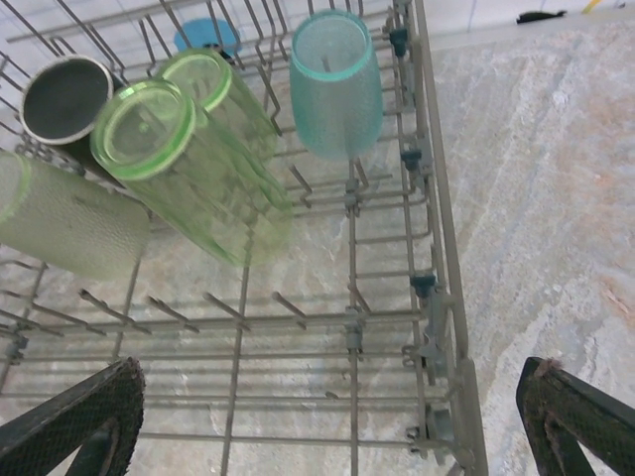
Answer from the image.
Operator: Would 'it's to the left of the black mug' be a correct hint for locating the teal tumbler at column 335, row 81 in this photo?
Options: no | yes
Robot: no
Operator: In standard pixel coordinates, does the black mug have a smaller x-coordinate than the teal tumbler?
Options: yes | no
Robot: yes
